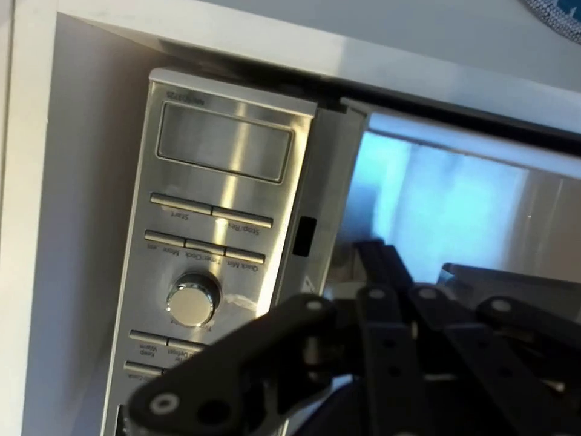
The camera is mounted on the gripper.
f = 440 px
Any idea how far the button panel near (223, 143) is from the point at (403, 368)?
~6.6 inches.
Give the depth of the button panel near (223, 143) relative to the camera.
~9.0 inches.
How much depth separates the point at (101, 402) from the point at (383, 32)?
~7.3 inches.
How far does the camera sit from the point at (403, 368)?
~3.5 inches.
